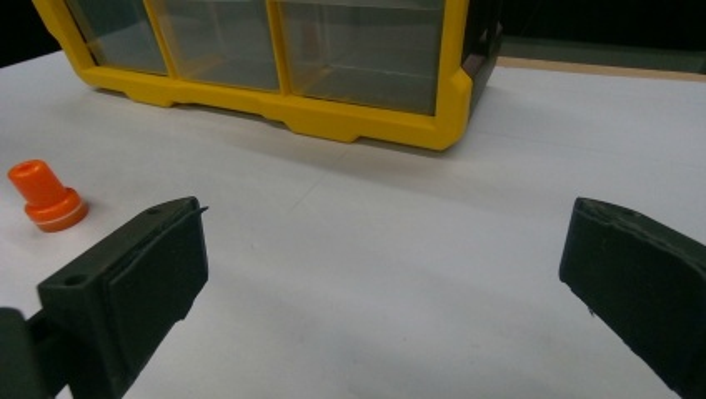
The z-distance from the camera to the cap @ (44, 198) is 19.8 cm.
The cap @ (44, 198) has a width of 2.4 cm.
